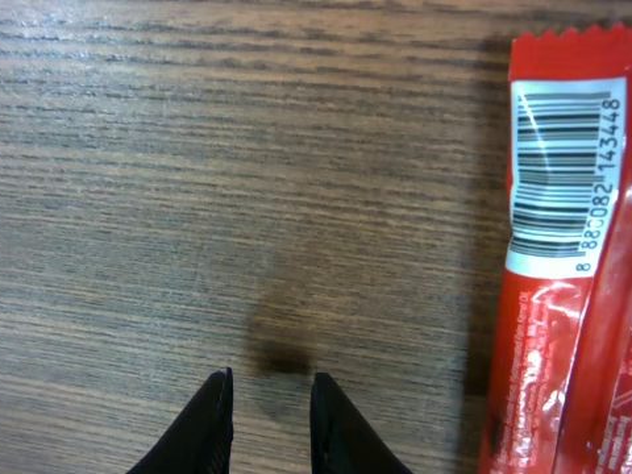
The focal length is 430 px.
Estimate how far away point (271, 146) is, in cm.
8.5
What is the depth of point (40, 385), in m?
0.12
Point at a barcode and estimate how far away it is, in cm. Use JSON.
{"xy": [569, 113], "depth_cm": 6.7}
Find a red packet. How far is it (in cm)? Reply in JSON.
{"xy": [598, 79], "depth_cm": 6.6}
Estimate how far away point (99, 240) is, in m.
0.10
